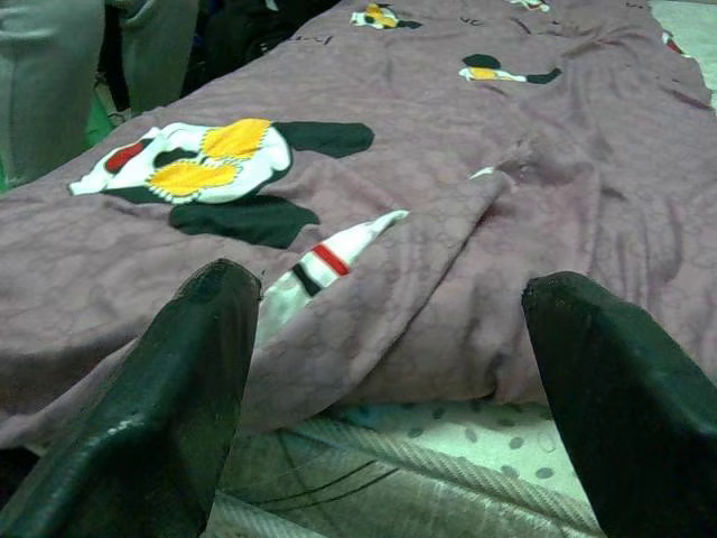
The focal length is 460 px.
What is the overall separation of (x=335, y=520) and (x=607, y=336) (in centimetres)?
21.8

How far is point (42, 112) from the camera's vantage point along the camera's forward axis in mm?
658

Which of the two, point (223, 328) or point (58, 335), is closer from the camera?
point (223, 328)

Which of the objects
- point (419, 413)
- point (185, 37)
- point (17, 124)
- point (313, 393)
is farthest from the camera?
point (185, 37)

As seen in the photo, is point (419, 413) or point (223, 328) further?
point (419, 413)

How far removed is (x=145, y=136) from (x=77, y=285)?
0.826ft

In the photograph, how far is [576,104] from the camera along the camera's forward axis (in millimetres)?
525

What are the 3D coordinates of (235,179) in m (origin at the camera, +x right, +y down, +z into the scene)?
(-0.098, -0.069, 0.370)

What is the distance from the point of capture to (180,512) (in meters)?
0.06

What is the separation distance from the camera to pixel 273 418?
205 mm

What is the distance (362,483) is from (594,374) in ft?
0.61

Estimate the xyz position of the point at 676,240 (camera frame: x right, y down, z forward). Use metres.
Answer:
(0.189, -0.015, 0.271)

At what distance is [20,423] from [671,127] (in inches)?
23.05

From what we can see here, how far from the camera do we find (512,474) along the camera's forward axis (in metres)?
0.22

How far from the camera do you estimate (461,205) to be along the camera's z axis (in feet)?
0.81

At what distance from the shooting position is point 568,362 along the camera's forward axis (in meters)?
0.08

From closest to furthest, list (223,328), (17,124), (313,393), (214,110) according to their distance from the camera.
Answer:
1. (223,328)
2. (313,393)
3. (214,110)
4. (17,124)

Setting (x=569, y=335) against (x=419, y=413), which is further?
(x=419, y=413)

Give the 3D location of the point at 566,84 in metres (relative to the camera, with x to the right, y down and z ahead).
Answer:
(0.269, -0.231, 0.587)

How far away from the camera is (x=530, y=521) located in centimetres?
20.9

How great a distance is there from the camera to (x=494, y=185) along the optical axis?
27.2 centimetres

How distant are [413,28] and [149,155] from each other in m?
0.58

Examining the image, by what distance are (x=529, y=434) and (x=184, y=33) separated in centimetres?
89.0
